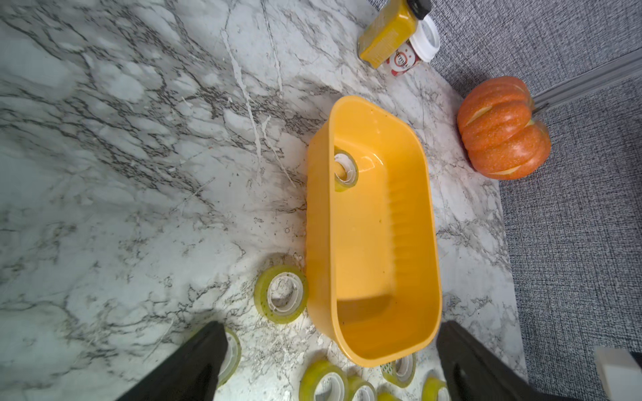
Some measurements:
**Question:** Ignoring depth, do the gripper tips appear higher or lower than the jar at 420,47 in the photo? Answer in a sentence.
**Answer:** In the photo, the gripper tips appear lower than the jar at 420,47.

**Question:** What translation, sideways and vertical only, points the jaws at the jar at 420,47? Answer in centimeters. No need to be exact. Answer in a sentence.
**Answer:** Move 14 centimeters right and 13 centimeters up.

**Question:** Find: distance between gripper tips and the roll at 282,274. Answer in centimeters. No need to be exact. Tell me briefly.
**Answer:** Roughly 12 centimeters.

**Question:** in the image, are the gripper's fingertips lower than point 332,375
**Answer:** No.

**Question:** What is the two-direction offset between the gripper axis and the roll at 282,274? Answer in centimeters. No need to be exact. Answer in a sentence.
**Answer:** Shift 4 centimeters left and 6 centimeters down.

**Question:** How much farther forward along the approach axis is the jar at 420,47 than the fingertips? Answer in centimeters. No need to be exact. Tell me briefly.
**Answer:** Looks like 34 centimeters.

